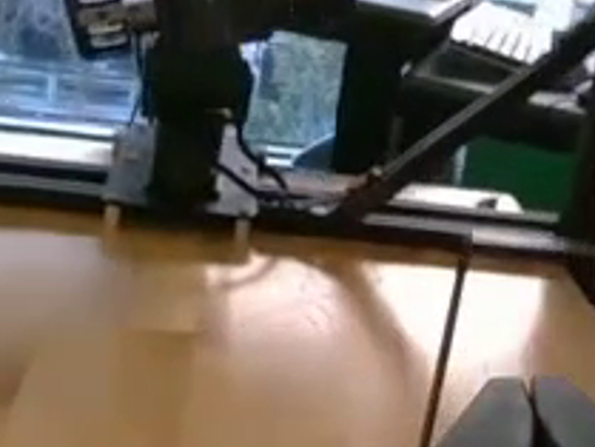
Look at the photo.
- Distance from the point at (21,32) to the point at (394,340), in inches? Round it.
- approximately 108 in
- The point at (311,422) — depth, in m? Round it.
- approximately 0.55 m
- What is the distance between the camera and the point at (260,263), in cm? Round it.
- approximately 76 cm
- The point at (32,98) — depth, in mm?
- approximately 3204 mm
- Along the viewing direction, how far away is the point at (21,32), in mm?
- approximately 3131 mm
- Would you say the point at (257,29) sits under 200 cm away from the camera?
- yes
